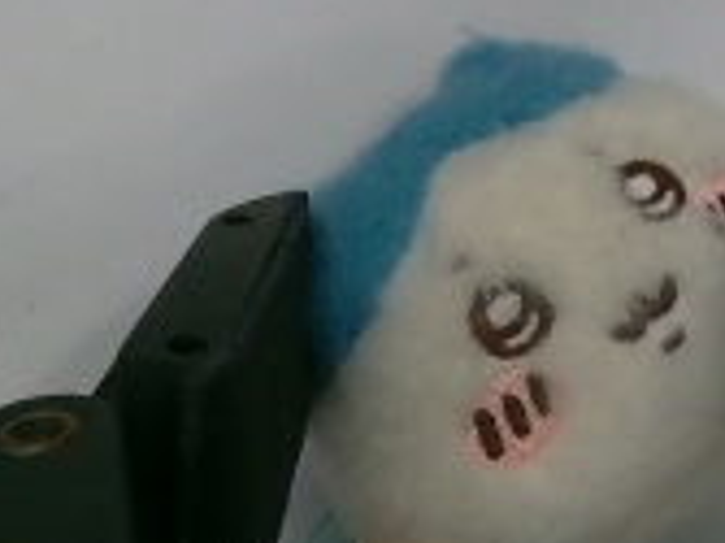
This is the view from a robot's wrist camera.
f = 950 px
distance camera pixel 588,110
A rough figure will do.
It's 4 in away.
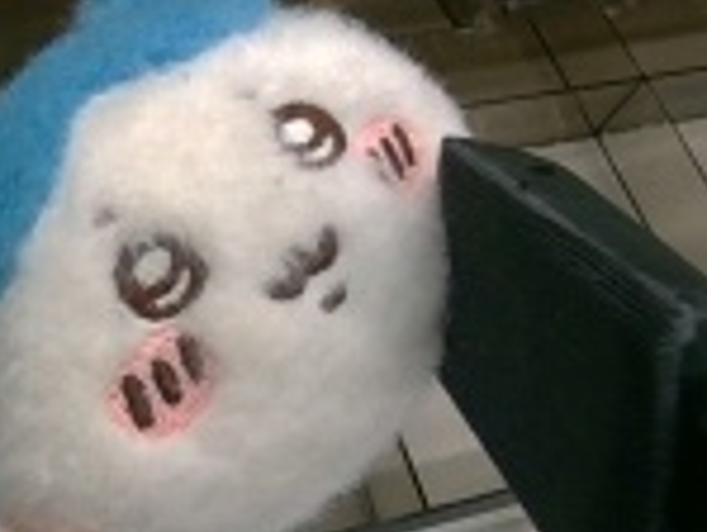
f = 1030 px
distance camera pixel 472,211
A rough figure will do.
It's 4 in away.
